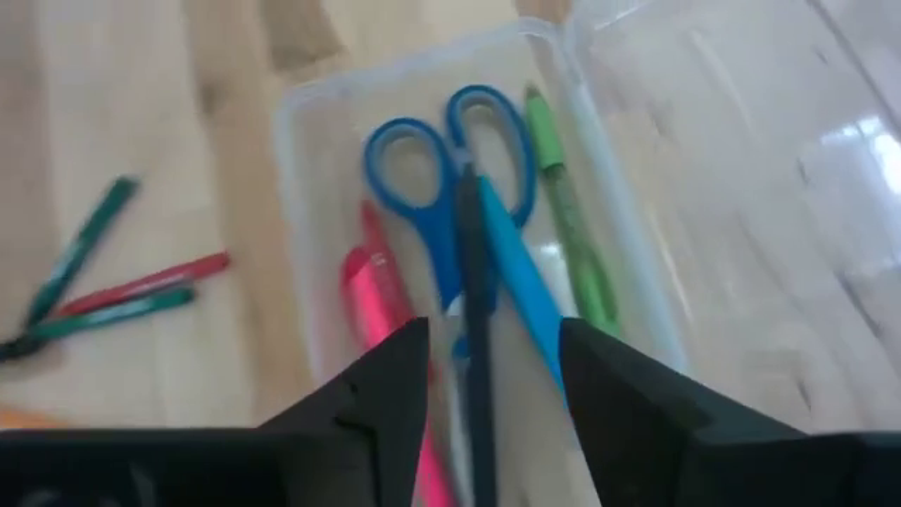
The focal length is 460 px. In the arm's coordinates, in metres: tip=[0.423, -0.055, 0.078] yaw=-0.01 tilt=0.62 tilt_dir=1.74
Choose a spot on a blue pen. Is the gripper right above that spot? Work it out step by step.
Blue pen: at (514, 283)
Spot straight below the gripper: (503, 352)
Error right in the picture ≈ 0.005 m
Error up in the picture ≈ 0.027 m
Picture right, in the arm's axes = (cos(yaw), sin(yaw)) = (cos(-0.01), sin(-0.01)) = (1.000, -0.010)
Picture up, in the arm's axes = (-sin(yaw), cos(yaw)) = (0.010, 1.000)
Move = error right × picture right + error up × picture up = 0.005 × (1.000, -0.010) + 0.027 × (0.010, 1.000) = (0.005, 0.027) m
New position = tip + move = (0.423, -0.055) + (0.005, 0.027) = (0.428, -0.028) m
Distance to move = √(0.005² + 0.027²) = 0.027 m
Lined up (within 0.02 m)? 0.027 ≥ 0.02, so no
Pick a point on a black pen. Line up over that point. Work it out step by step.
Black pen: at (472, 283)
Spot straight below the gripper: (503, 352)
Error right in the picture ≈ -0.012 m
Error up in the picture ≈ 0.028 m
Picture right, in the arm's axes = (cos(yaw), sin(yaw)) = (cos(-0.01), sin(-0.01)) = (1.000, -0.010)
Picture up, in the arm's axes = (-sin(yaw), cos(yaw)) = (0.010, 1.000)
Move = error right × picture right + error up × picture up = -0.012 × (1.000, -0.010) + 0.028 × (0.010, 1.000) = (-0.012, 0.028) m
New position = tip + move = (0.423, -0.055) + (-0.012, 0.028) = (0.411, -0.027) m
Distance to move = √((-0.012)² + 0.028²) = 0.030 m
Lined up before the move (within 0.02 m)? 0.030 ≥ 0.02, so no
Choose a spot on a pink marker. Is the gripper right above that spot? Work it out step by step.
Pink marker: at (373, 288)
Spot straight below the gripper: (503, 352)
Error right in the picture ≈ -0.055 m
Error up in the picture ≈ 0.027 m
Picture right, in the arm's axes = (cos(yaw), sin(yaw)) = (cos(-0.01), sin(-0.01)) = (1.000, -0.010)
Picture up, in the arm's axes = (-sin(yaw), cos(yaw)) = (0.010, 1.000)
Move = error right × picture right + error up × picture up = -0.055 × (1.000, -0.010) + 0.027 × (0.010, 1.000) = (-0.055, 0.028) m
New position = tip + move = (0.423, -0.055) + (-0.055, 0.028) = (0.368, -0.027) m
Distance to move = √((-0.055)² + 0.028²) = 0.062 m
Lined up (within 0.02 m)? 0.062 ≥ 0.02, so no
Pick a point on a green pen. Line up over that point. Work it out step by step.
Green pen: at (570, 211)
Spot straight below the gripper: (503, 352)
Error right in the picture ≈ 0.030 m
Error up in the picture ≈ 0.060 m
Picture right, in the arm's axes = (cos(yaw), sin(yaw)) = (cos(-0.01), sin(-0.01)) = (1.000, -0.010)
Picture up, in the arm's axes = (-sin(yaw), cos(yaw)) = (0.010, 1.000)
Move = error right × picture right + error up × picture up = 0.030 × (1.000, -0.010) + 0.060 × (0.010, 1.000) = (0.031, 0.060) m
New position = tip + move = (0.423, -0.055) + (0.031, 0.060) = (0.454, 0.005) m
Distance to move = √(0.031² + 0.060²) = 0.068 m
Lined up before the move (within 0.02 m)? 0.068 ≥ 0.02, so no
